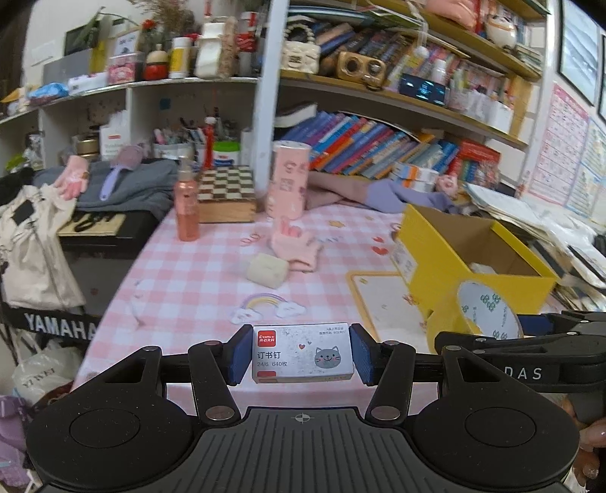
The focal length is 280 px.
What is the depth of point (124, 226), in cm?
49.5
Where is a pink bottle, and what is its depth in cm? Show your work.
Position in the image: (291, 156)
Edges: (272, 178), (307, 182)
Apparent size = √((307 - 272)² + (182 - 178)²) = 35 px
Actual size ≈ 7.5 cm
Distance from the camera = focal length · actual size / apparent size = 280 · 7.5 / 35 = 60.0 cm
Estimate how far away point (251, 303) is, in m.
0.394
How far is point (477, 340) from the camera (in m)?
0.145
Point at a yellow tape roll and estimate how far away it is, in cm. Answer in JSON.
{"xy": [476, 310], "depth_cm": 23.2}
